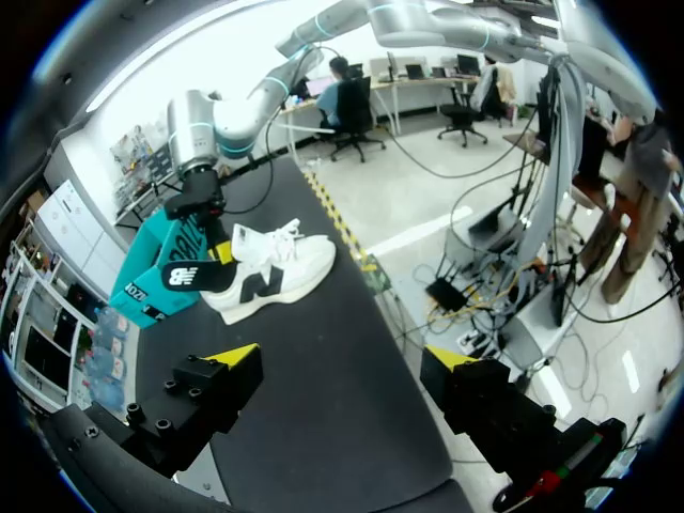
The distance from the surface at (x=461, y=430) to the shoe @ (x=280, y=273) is 38.6 cm.
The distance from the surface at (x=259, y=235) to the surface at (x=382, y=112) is 358.8 cm.
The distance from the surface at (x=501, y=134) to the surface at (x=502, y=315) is 316.2 cm.
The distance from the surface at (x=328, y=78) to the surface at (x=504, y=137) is 251.8 cm.
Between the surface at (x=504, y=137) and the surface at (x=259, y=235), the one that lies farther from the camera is the surface at (x=504, y=137).
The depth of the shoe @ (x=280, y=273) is 40.8 cm.
